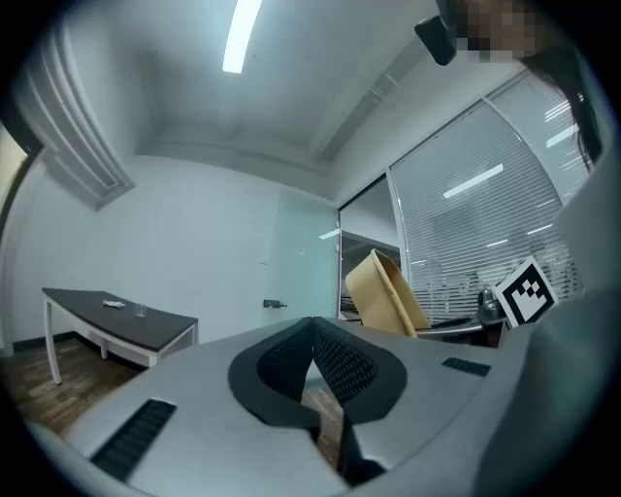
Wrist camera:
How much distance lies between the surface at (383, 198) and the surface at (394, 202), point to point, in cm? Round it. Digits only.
164
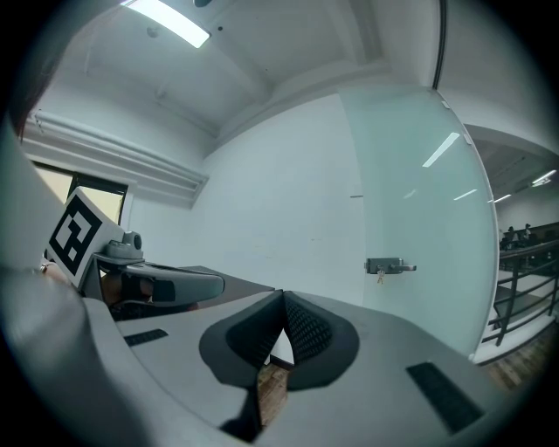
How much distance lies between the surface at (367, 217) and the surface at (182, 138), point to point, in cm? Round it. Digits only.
292
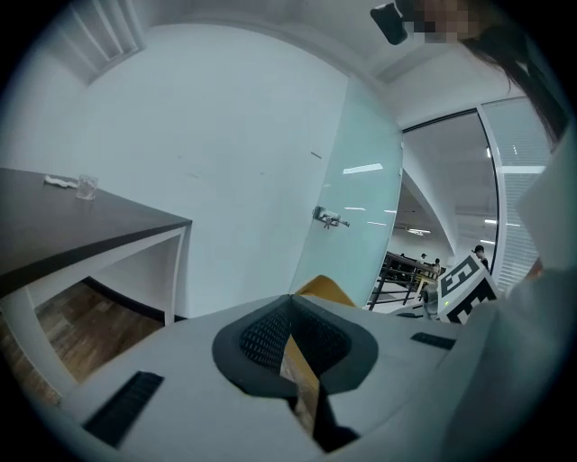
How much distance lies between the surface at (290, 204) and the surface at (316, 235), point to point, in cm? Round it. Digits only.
27
